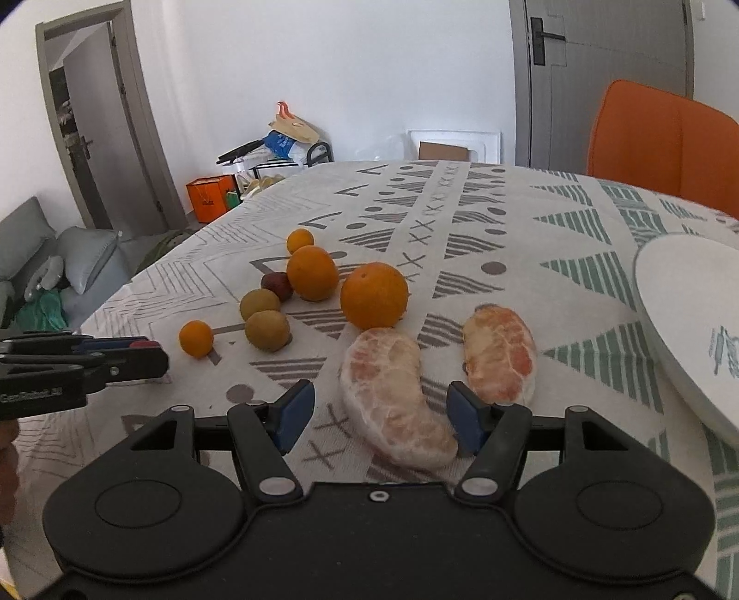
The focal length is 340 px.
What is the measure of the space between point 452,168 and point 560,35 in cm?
131.5

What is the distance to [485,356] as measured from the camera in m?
0.17

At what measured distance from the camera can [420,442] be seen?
5.40 inches

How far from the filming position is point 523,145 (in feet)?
4.58

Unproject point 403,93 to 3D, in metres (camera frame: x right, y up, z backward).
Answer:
(0.114, 1.048, -1.476)

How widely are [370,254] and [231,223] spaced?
0.21 metres

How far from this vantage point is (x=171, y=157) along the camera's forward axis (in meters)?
2.09

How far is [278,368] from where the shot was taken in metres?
0.20

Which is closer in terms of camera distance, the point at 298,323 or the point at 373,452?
the point at 373,452

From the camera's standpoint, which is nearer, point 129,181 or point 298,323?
point 298,323

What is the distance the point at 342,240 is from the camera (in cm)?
30.2

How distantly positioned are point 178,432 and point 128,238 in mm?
3402

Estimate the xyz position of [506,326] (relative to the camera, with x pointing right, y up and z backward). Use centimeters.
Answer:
(6.8, -1.1, -17.7)

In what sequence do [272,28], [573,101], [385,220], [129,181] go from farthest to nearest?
[129,181], [272,28], [573,101], [385,220]

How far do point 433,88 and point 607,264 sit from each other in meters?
1.55

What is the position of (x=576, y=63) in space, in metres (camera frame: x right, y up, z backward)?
(0.855, 1.055, -1.042)

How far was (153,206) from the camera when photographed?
228.8 centimetres

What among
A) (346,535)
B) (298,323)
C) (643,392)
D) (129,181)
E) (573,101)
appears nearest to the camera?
(346,535)

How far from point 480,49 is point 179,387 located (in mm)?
1677

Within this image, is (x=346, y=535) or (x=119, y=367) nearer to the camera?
(x=346, y=535)

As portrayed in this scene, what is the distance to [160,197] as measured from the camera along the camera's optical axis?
227.6cm

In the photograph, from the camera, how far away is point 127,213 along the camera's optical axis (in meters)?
2.34

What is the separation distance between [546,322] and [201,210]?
266.6 cm
